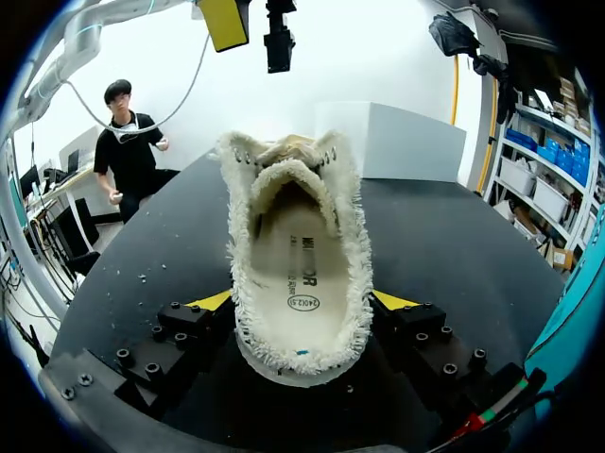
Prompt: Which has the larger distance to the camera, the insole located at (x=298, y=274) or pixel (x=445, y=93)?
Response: Out of the insole located at (x=298, y=274) and pixel (x=445, y=93), the one further from the camera is pixel (x=445, y=93).

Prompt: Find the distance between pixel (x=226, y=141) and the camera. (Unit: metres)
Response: From the lens, pixel (x=226, y=141) is about 0.110m away.

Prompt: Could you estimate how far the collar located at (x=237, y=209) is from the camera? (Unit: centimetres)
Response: The distance between the lens and the collar located at (x=237, y=209) is 10.4cm.

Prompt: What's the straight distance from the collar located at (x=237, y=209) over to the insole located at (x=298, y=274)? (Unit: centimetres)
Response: The straight-line distance between the collar located at (x=237, y=209) and the insole located at (x=298, y=274) is 5.3cm.

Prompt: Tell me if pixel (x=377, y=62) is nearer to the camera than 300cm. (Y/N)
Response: Y

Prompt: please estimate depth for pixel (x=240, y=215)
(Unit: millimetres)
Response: In camera coordinates, pixel (x=240, y=215) has a depth of 103mm.

